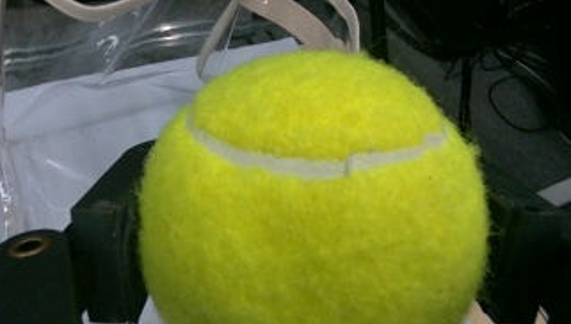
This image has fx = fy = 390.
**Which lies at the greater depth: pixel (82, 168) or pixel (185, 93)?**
pixel (185, 93)

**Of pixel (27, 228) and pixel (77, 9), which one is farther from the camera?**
pixel (27, 228)

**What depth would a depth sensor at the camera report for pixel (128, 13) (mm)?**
251

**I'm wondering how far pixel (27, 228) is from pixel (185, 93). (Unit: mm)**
205

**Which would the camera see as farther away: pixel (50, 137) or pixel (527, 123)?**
pixel (527, 123)

